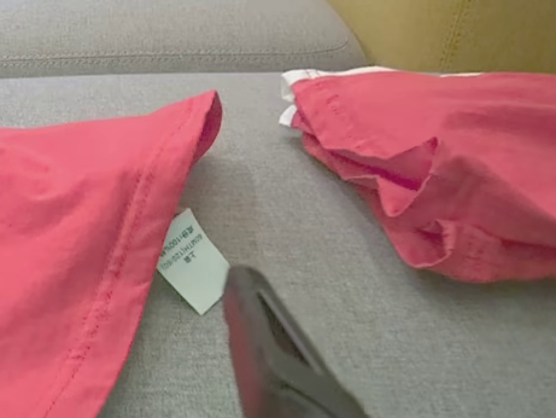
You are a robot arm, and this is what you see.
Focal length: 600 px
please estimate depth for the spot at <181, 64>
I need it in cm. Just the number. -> 59
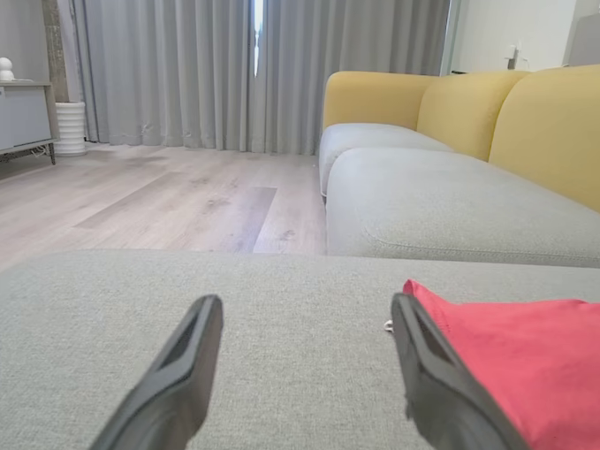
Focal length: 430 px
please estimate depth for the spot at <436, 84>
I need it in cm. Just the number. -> 256
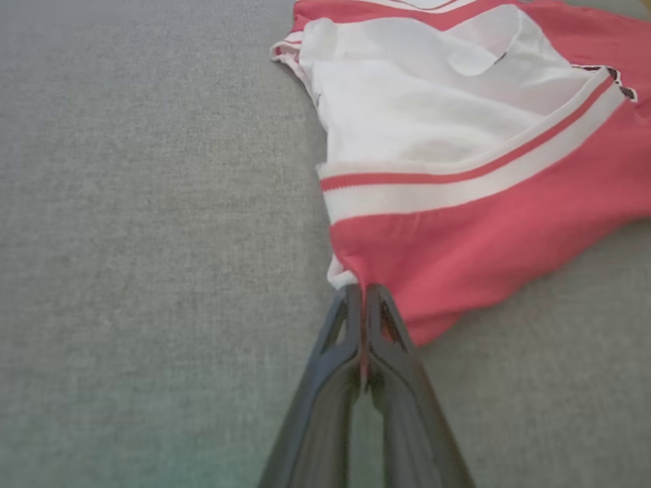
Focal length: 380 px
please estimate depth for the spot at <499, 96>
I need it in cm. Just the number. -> 15
